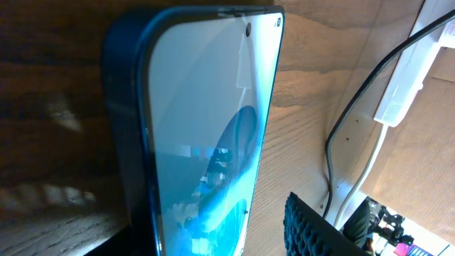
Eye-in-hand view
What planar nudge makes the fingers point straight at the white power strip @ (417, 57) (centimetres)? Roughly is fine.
right 20, up 3
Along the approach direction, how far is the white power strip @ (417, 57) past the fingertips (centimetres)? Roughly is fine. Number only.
18
